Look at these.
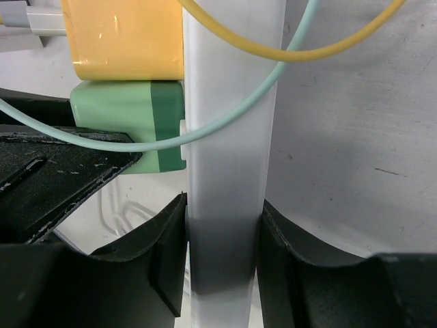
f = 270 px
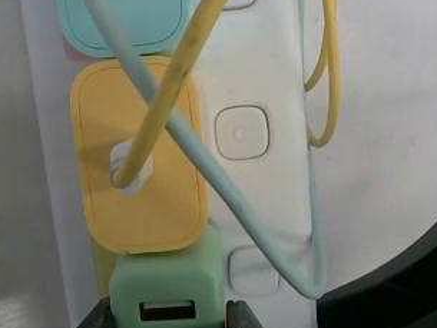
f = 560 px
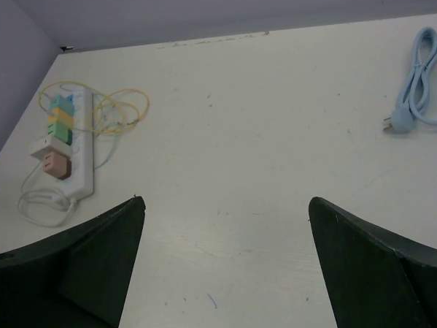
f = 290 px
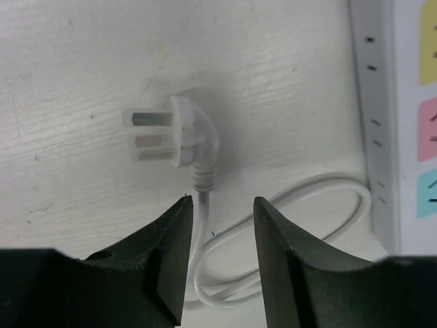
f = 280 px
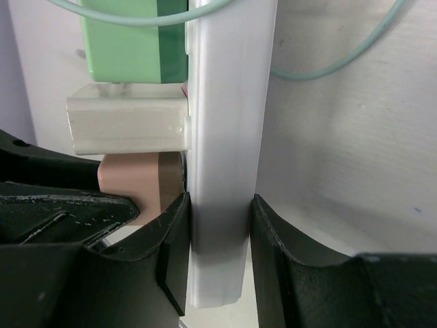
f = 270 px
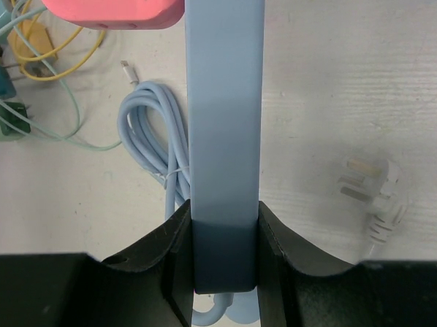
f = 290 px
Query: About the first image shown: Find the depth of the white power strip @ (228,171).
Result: 10 cm
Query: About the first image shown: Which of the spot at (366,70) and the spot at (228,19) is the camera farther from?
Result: the spot at (366,70)
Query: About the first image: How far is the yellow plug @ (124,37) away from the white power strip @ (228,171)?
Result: 6 cm
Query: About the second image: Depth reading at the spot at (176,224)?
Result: 13 cm
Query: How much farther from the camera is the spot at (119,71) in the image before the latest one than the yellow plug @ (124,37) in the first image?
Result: 2 cm
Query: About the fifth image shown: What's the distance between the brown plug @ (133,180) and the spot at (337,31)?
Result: 13 cm
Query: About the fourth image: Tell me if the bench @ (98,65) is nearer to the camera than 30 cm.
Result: yes
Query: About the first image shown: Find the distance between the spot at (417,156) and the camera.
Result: 11 cm
